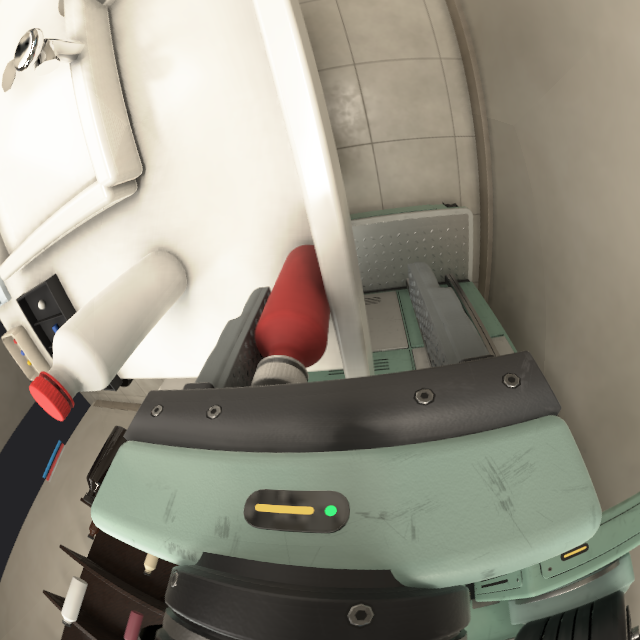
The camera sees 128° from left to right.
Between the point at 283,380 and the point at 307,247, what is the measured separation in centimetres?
10.2

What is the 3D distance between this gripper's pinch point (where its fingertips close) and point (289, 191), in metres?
0.071

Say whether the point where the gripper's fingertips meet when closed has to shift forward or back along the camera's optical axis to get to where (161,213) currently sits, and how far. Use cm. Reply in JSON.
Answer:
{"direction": "forward", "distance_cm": 2.6}

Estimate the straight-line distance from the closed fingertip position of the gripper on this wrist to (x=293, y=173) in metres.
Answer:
0.078

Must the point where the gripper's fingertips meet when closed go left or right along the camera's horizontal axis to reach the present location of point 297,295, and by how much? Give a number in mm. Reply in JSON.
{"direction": "left", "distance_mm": 20}

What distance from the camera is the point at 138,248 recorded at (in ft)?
0.642

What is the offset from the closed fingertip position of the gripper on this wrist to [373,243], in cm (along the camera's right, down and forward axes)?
(16.3, -23.2, 74.8)

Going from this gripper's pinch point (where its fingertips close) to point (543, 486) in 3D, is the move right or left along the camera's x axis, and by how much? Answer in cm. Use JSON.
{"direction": "right", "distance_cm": 2.7}

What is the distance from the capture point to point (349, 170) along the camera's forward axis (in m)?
0.912

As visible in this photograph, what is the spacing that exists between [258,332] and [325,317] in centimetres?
3.0

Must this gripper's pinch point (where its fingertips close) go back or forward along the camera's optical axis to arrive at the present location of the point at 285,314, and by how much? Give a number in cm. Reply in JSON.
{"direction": "back", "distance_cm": 3.8}

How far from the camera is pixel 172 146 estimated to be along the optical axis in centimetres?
14.9

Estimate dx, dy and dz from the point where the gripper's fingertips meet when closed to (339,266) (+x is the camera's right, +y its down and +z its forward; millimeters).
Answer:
(-2, -8, -25)

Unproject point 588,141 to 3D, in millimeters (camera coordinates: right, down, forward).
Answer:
(506, -336, 293)

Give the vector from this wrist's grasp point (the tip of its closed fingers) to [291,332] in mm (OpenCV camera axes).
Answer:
(-22, 21, -40)

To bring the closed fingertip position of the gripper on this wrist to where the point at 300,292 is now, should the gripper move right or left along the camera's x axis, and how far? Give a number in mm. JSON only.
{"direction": "left", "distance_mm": 19}

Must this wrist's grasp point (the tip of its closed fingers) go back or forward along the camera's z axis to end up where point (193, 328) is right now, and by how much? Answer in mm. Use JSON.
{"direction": "forward", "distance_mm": 85}

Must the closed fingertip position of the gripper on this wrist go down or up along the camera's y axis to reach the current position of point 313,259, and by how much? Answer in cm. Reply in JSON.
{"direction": "up", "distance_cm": 1.8}

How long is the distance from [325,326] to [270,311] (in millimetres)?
24

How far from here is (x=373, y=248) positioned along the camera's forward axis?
2.983ft
